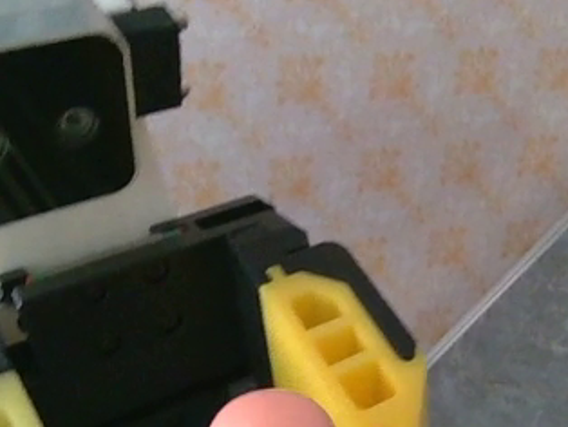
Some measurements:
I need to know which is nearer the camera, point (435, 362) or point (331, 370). point (331, 370)
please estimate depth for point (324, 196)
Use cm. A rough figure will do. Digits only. 73
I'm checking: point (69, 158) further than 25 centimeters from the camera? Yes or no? no
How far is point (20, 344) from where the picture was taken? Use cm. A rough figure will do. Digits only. 16
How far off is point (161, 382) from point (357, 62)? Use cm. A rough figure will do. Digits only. 57
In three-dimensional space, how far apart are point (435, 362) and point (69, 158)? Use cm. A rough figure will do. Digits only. 61
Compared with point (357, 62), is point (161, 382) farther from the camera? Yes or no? no
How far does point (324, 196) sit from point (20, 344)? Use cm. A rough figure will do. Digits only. 58
